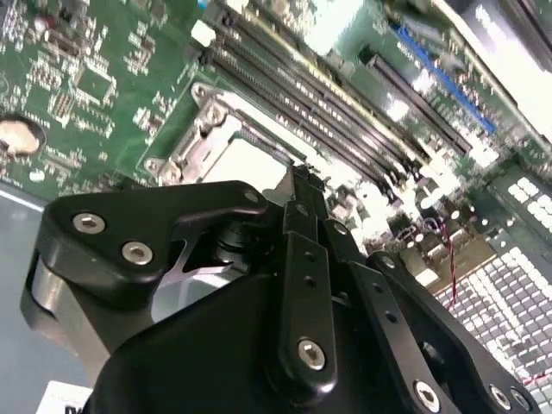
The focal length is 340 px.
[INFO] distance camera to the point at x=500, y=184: 22.7 cm
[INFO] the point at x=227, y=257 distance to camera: 11.1 cm
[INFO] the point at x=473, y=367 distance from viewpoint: 8.2 cm
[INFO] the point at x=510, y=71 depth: 11.6 cm
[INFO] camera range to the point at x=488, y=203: 23.9 cm
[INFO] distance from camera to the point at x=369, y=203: 23.8 cm
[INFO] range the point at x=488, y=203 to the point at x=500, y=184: 1.8 cm
